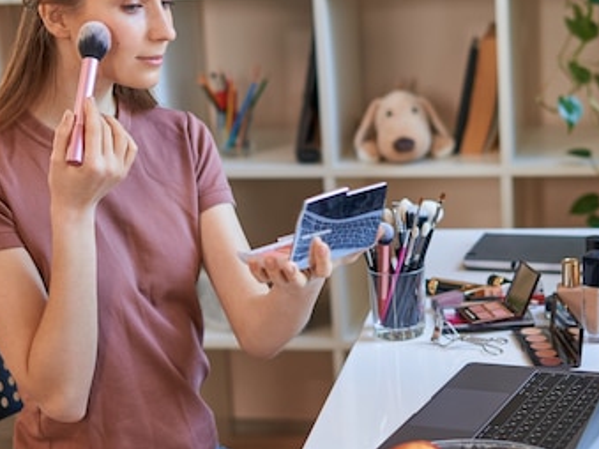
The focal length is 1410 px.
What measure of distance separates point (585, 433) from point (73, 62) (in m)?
0.85

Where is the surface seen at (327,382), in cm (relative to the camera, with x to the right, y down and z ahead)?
(7, 40, 355)

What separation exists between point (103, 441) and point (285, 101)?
1.70 m

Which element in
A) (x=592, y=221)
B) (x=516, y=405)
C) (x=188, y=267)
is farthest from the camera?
(x=592, y=221)

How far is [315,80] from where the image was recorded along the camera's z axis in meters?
3.08

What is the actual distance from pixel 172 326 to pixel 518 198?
153 cm

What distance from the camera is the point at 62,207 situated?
1676 mm

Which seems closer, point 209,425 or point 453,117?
point 209,425

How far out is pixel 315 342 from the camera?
3.18 meters

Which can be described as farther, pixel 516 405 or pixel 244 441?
pixel 244 441

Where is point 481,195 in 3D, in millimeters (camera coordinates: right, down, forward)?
(436, -70, 3369)

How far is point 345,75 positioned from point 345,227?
147cm

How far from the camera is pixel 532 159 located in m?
3.00

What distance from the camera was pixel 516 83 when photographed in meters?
3.07

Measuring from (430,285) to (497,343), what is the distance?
231mm

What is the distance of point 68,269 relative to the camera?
5.55ft

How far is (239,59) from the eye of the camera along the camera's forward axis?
3.39 m

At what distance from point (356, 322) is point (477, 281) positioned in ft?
3.61

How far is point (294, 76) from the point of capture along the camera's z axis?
338 cm

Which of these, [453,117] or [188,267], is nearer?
[188,267]

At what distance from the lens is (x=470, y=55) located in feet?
10.1

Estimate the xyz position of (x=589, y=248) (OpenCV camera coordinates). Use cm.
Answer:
(40, 3, 193)

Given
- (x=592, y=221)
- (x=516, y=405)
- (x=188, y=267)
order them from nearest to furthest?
1. (x=516, y=405)
2. (x=188, y=267)
3. (x=592, y=221)
